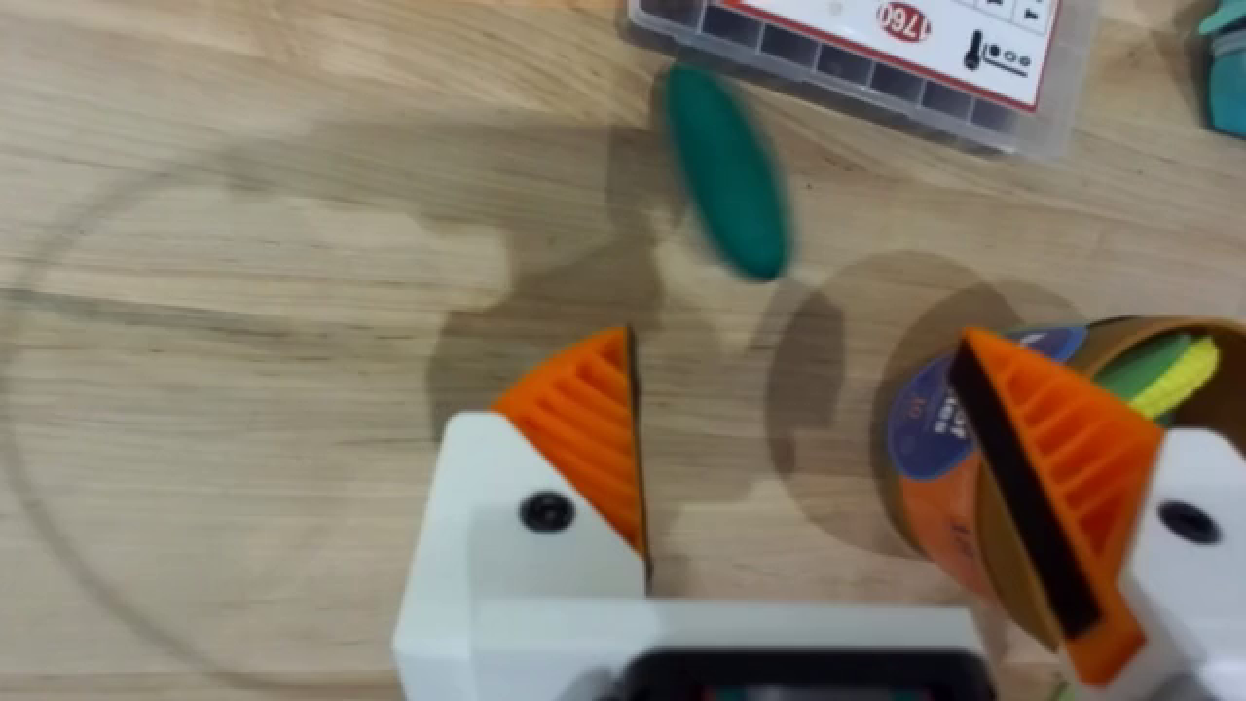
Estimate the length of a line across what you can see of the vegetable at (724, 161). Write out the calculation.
Real span ≈ 9.2 cm
Edges: (684, 63), (773, 279)
Span in pixels = √((773 - 684)² + (279 - 63)²) = 234 px
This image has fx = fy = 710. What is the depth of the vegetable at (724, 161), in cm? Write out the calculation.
Depth = focal length × real span / span in pixels = 710 × 9.2 / 234 = 27.9 cm
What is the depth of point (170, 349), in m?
0.257
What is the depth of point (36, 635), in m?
0.252
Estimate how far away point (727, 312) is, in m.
0.311
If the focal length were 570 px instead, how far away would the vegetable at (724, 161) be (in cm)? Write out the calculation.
Depth = focal length × real span / span in pixels = 570 × 9.2 / 234 = 22.4 cm
